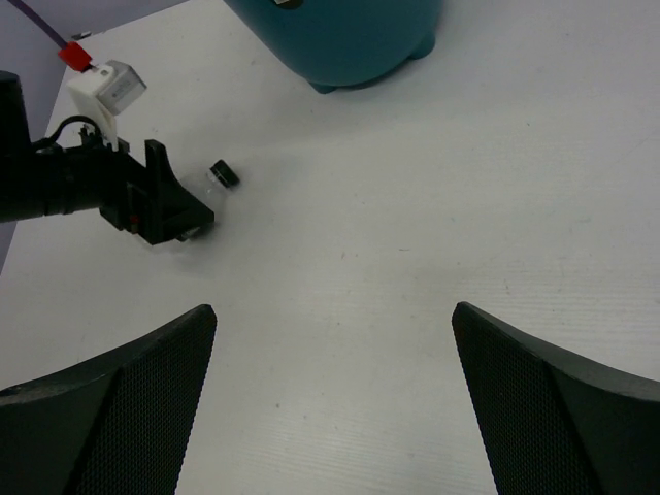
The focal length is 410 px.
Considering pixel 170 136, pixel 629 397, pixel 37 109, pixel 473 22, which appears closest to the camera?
pixel 629 397

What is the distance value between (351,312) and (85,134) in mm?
297

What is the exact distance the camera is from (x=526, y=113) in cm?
36.6

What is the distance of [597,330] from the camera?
30.1 centimetres

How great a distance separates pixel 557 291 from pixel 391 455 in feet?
0.628

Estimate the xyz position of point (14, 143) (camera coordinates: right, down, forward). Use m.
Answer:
(-0.250, -0.085, 0.309)

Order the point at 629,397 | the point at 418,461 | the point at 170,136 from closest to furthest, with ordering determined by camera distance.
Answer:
the point at 629,397 < the point at 418,461 < the point at 170,136

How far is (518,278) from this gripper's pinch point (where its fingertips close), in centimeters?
23.8

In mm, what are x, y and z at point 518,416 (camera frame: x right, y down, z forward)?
(43, 39, 97)

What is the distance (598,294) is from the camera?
0.307 meters

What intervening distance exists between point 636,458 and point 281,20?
1.212 feet

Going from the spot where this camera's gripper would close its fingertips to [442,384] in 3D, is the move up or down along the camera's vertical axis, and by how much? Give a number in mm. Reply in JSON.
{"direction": "down", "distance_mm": 91}

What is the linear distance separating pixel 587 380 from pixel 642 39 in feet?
1.299

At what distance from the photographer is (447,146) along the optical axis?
390 millimetres

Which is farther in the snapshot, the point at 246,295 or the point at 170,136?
the point at 170,136

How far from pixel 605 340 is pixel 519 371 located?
257mm

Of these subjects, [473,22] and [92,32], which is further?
[92,32]

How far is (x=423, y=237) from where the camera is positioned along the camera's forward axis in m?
0.378

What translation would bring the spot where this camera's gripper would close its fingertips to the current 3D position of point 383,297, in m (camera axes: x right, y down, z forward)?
(0.043, 0.023, 0.230)

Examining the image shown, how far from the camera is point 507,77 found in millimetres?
382

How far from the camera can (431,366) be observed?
1.131 feet

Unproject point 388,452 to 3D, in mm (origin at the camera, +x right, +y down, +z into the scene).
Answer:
(42, 168, 341)

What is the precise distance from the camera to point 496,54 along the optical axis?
0.394 metres

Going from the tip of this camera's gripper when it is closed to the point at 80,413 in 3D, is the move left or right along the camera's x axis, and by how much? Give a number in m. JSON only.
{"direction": "left", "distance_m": 0.043}

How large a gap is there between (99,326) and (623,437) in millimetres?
599

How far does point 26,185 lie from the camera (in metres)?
0.325

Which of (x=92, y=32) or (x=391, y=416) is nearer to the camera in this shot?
(x=391, y=416)
